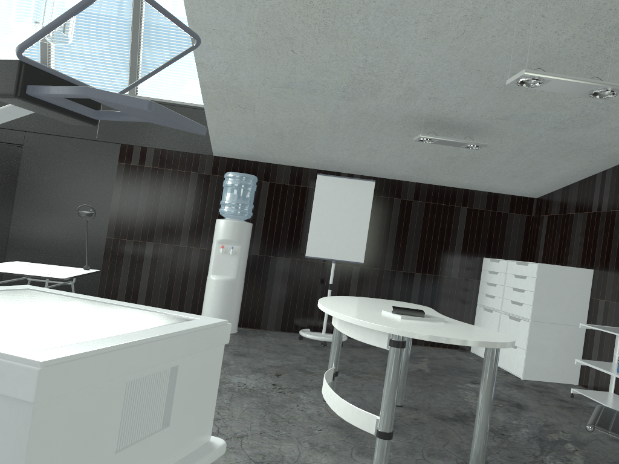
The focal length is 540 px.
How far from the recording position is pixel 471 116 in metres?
4.49

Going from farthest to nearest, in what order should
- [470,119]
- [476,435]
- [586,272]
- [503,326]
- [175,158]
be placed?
[175,158]
[503,326]
[586,272]
[470,119]
[476,435]

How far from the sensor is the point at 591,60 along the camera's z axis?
3452 millimetres

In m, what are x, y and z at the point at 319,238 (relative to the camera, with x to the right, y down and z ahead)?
(0.11, 0.08, 6.05)

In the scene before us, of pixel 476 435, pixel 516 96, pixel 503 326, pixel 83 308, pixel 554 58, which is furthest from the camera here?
pixel 503 326

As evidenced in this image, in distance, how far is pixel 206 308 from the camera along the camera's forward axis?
19.4 ft

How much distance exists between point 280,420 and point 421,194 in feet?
13.0

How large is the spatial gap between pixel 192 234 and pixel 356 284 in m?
2.05

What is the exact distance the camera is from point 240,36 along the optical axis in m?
3.63

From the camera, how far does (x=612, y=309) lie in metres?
5.02

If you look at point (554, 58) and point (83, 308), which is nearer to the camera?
point (83, 308)

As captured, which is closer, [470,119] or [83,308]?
[83,308]

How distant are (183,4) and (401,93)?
3.15 metres

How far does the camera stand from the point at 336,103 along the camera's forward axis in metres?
4.51

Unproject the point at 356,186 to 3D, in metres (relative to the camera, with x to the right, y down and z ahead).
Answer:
(0.54, -0.51, 6.07)

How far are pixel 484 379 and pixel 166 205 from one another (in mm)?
4468

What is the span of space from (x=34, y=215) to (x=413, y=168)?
171 inches

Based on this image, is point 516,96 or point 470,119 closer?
point 516,96

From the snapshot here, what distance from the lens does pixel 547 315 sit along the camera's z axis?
5322 millimetres

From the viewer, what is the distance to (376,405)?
387 centimetres

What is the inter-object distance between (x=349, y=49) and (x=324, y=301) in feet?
5.60

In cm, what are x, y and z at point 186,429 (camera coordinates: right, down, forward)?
(-24, 38, 103)

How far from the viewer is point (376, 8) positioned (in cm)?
317
